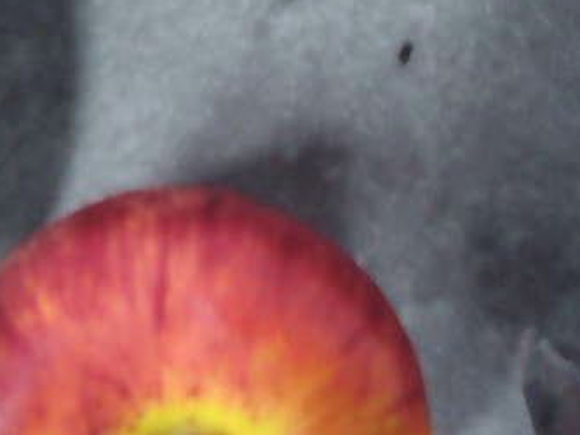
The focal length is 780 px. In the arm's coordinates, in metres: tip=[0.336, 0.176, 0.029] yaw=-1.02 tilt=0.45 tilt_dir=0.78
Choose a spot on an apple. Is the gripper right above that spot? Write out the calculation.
Apple: pixel (175, 395)
Spot straight below the gripper: (255, 352)
Error right in the picture ≈ -0.004 m
Error up in the picture ≈ 0.000 m
Picture right, in the arm's axes = (cos(yaw), sin(yaw)) = (cos(-1.02), sin(-1.02)) = (0.523, -0.852)
Picture up, in the arm's axes = (-sin(yaw), cos(yaw)) = (0.852, 0.523)
Move = error right * picture right + error up * picture up = -0.004 * (0.523, -0.852) + 0.000 * (0.852, 0.523) = (-0.002, 0.003) m
New position = tip + move = (0.336, 0.176) + (-0.002, 0.003) = (0.334, 0.179) m
Length of the move = sqrt((-0.002)^2 + 0.003^2) = 0.004 m
Lined up (within 0.02 m)? 0.004 < 0.02, so yes
